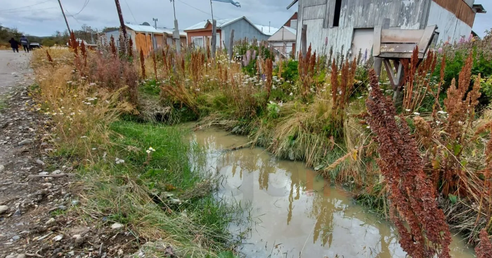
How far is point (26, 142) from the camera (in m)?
2.63
